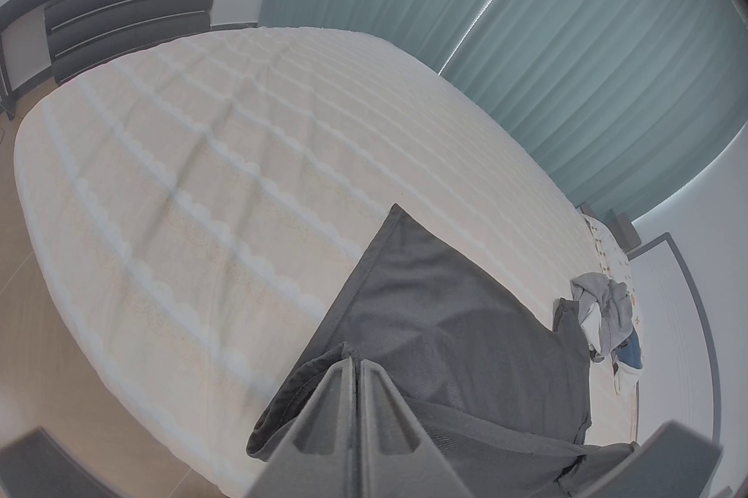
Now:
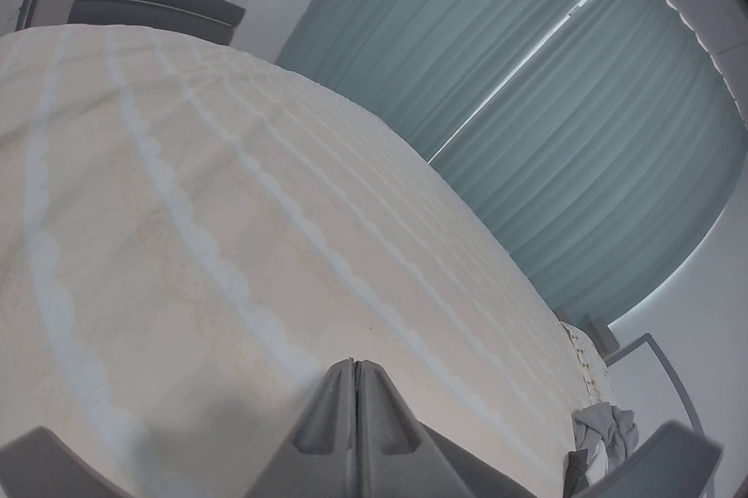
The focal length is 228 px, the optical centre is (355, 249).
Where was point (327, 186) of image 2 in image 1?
[365, 125]
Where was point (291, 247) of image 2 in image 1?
[360, 162]
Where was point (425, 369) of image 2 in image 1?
[432, 211]
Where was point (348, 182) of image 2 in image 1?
[376, 119]
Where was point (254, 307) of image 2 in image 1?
[355, 186]
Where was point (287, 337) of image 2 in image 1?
[369, 195]
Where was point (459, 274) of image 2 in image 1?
[459, 167]
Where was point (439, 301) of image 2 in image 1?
[441, 182]
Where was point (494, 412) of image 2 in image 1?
[480, 241]
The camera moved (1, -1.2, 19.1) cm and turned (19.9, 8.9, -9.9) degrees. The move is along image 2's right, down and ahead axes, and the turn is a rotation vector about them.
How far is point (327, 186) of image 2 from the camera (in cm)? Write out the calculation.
In image 1: (365, 125)
Lens distortion: too large to triangulate
Depth by eye ≈ 23.4 cm
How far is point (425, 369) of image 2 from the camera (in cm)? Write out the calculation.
In image 1: (432, 211)
Lens distortion: too large to triangulate
Depth by eye ≈ 15.2 cm
